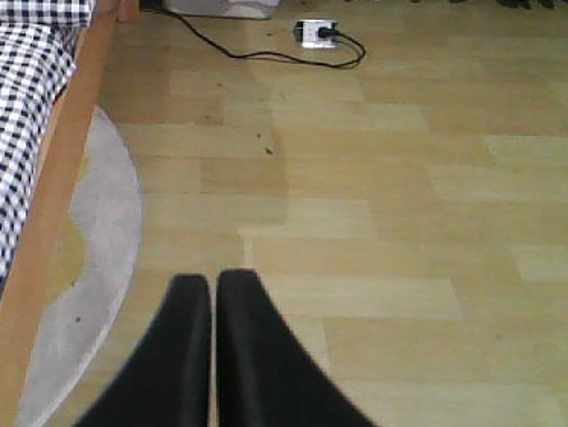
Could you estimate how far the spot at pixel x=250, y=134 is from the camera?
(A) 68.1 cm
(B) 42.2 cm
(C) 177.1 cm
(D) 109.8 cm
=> C
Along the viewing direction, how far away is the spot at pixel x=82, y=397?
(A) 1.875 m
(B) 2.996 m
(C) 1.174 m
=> C
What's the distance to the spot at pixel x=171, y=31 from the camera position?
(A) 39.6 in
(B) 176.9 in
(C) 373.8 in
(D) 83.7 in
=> D
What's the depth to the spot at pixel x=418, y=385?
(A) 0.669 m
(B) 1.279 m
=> B
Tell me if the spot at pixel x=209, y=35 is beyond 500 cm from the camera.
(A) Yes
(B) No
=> B
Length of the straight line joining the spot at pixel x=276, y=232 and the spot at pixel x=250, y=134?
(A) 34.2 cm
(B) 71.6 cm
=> A
